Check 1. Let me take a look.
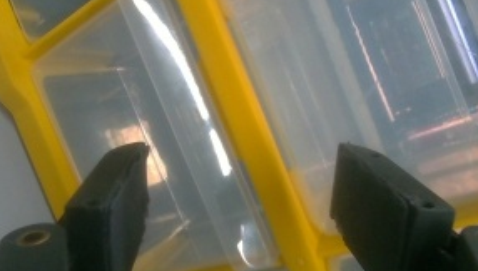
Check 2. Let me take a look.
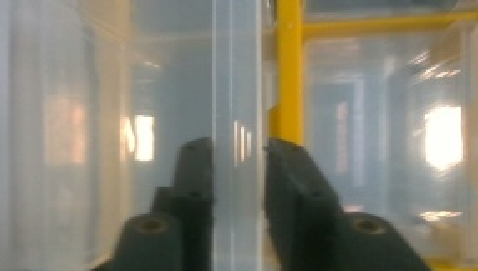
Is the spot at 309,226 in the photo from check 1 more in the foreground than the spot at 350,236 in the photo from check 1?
Nope.
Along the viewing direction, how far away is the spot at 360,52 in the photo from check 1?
Approximately 122 mm.
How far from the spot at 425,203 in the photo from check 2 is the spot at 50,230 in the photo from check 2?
Approximately 185 mm.
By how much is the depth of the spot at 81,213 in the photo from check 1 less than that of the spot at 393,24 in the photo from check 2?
121 mm.
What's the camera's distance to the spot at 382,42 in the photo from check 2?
Approximately 192 mm.
